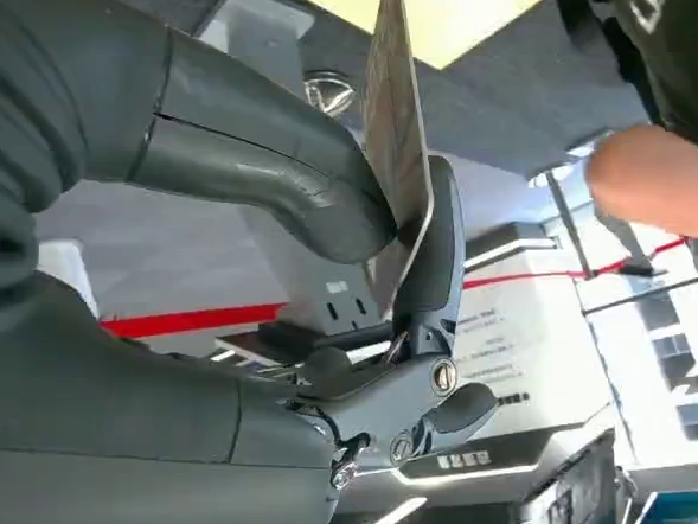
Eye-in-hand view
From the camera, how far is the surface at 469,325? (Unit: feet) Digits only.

17.4

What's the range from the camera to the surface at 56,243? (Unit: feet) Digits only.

8.9

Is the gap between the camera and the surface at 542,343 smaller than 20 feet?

Yes.

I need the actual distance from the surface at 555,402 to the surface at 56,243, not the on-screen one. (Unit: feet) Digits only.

14.1

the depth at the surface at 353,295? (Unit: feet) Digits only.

4.5

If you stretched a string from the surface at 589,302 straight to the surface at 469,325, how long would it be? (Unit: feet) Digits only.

4.4

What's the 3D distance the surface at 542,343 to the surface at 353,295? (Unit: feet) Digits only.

13.2

